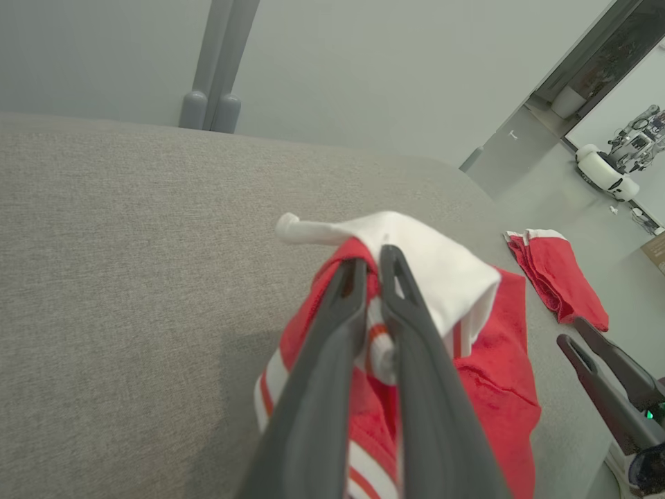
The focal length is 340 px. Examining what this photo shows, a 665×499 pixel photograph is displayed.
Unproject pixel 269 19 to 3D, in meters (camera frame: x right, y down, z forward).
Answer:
(-0.109, -0.398, 0.574)

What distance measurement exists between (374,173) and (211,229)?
26.3 centimetres

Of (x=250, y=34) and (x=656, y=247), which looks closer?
(x=250, y=34)

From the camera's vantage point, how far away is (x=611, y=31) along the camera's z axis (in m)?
3.190

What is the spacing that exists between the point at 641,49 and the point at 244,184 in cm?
457.8

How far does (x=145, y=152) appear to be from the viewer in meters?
0.306

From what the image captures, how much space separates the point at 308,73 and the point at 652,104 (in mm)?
3698

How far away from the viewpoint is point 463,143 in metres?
1.149

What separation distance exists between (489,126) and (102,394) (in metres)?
1.274

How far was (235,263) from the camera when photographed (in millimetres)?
261

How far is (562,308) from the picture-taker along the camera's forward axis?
1.440 feet

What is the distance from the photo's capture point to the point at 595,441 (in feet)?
1.140

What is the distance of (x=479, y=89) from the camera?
947mm

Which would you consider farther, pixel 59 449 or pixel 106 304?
pixel 106 304

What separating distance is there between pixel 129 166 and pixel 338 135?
657 mm

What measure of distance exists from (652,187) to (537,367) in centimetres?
365.0

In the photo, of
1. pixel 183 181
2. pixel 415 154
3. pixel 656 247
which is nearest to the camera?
pixel 183 181

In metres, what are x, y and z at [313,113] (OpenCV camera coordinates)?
(-0.043, -0.317, 0.782)

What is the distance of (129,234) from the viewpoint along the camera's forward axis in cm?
24.1

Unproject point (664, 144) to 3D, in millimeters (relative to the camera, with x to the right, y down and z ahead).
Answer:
(2896, -916, 2585)

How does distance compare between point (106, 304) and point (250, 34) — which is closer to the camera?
point (106, 304)

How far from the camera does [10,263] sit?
0.198 metres

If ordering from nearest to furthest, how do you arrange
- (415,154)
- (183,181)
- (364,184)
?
1. (183,181)
2. (364,184)
3. (415,154)
